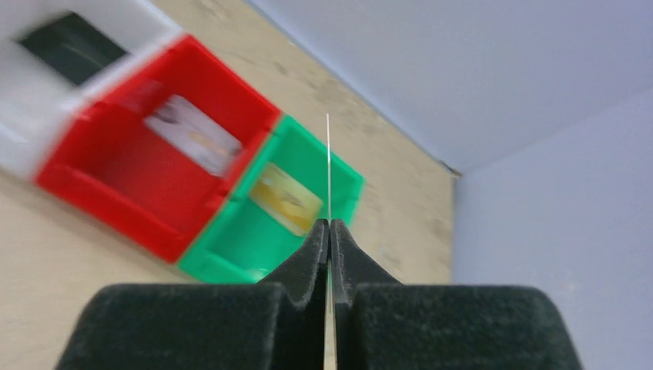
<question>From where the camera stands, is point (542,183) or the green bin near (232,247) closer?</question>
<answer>green bin near (232,247)</answer>
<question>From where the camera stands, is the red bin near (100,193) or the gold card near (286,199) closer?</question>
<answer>red bin</answer>
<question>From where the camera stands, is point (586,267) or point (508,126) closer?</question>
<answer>point (586,267)</answer>
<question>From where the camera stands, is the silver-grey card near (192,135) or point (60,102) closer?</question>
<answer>point (60,102)</answer>
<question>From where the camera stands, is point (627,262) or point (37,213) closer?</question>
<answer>point (37,213)</answer>
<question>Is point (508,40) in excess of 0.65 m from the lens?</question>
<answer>no</answer>
